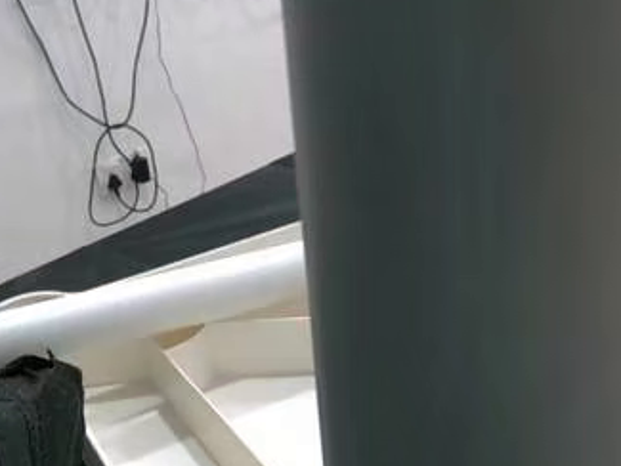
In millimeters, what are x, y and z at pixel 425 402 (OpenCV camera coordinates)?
(9, 14, 62)

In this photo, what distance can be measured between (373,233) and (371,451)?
21mm

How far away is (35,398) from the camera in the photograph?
8.6 cm

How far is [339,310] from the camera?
0.065 m

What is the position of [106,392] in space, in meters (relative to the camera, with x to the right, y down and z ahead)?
(-0.096, 0.075, 0.358)

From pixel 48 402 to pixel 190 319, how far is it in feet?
0.825

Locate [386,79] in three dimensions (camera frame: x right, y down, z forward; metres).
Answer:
(0.005, -0.010, 0.055)

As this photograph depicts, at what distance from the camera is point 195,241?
522mm

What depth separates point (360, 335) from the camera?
0.064 meters

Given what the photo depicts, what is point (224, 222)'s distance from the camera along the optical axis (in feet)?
1.789

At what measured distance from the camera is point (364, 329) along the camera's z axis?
0.208 ft

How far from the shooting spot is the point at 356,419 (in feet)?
0.222

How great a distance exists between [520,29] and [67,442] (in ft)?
0.244

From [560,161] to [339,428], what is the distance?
32 millimetres

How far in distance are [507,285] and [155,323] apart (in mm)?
291

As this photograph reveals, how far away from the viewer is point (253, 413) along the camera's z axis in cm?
33.5

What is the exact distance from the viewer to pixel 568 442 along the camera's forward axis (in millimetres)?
60

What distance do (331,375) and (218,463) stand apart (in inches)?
9.95
